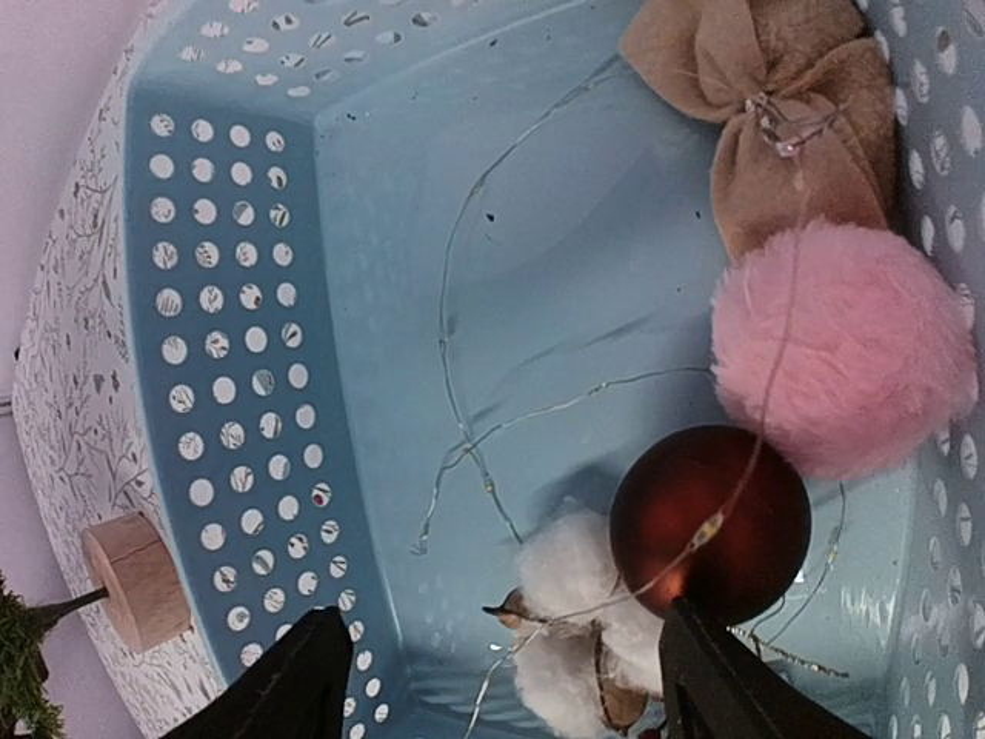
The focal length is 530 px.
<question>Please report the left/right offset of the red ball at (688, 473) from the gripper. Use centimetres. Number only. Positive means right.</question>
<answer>+3.8</answer>
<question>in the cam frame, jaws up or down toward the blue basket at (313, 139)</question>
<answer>up</answer>
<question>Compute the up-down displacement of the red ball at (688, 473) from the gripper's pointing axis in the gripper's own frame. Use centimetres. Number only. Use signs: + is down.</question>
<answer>-2.5</answer>
